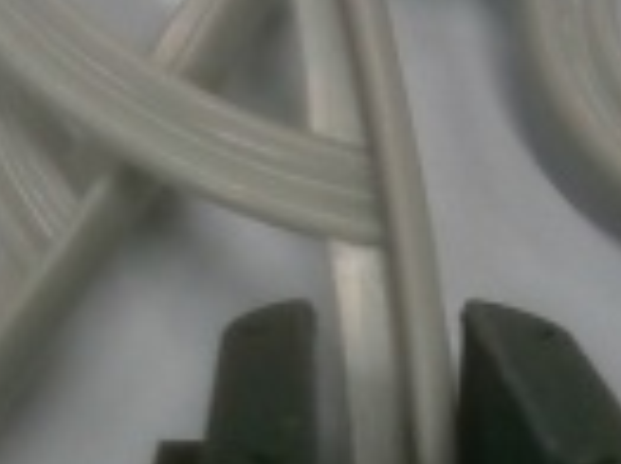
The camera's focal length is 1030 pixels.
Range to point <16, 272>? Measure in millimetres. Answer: 108
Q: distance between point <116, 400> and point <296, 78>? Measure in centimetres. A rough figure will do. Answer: 4
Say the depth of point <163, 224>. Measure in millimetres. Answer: 118
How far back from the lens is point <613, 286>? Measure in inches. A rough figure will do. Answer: 5
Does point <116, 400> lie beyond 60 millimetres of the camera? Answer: Yes
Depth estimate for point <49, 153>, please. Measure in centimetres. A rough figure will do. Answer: 11
